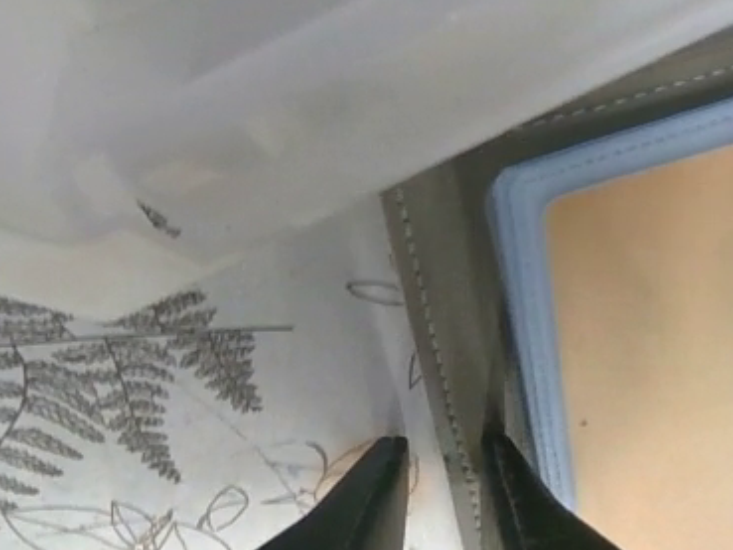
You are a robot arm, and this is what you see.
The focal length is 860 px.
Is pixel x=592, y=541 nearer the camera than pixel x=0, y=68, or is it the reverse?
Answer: pixel x=592, y=541
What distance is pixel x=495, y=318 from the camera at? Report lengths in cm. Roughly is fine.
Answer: 14 cm
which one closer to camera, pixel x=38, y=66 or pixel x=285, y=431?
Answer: pixel x=38, y=66
